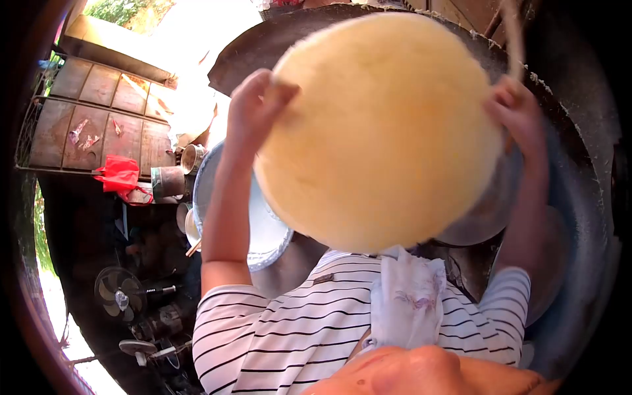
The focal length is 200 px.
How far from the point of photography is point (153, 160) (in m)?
1.526

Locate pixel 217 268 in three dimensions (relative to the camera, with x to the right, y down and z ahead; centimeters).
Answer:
(-15.9, 12.1, 26.9)

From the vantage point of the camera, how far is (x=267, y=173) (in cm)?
29.5

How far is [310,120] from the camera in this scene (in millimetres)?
242

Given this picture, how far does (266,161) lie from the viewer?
286 mm

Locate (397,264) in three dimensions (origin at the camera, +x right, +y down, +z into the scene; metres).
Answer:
(0.102, 0.096, 0.239)

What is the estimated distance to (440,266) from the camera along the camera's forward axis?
248mm

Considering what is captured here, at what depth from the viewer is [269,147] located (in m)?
0.273

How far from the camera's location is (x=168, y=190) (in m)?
1.439

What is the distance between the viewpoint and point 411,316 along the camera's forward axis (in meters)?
0.164

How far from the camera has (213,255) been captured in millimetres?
278

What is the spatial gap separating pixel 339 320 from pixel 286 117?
0.829ft

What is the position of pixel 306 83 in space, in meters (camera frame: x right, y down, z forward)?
(-0.015, -0.126, 0.213)

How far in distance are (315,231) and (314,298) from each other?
126mm
